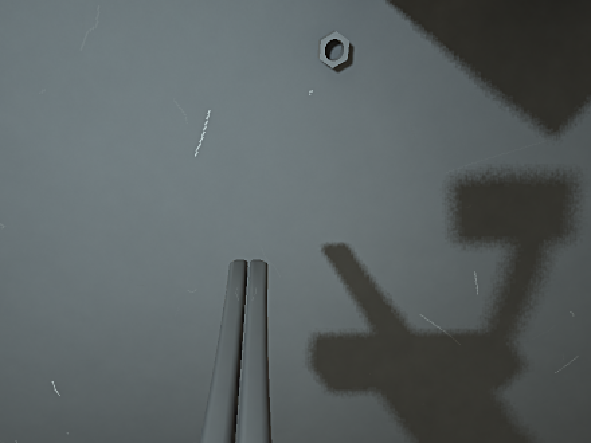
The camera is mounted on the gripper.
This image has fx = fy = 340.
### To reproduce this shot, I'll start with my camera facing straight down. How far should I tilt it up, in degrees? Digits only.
32

